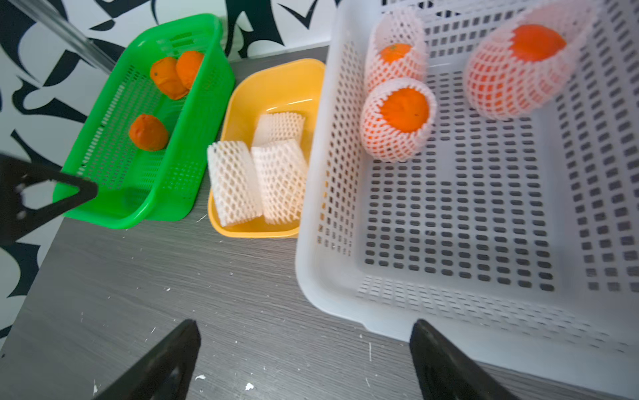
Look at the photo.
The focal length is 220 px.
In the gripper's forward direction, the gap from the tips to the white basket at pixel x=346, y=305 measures 5.7 cm.
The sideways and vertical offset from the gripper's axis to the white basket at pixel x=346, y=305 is 2.8 cm to the right and 5.3 cm down.
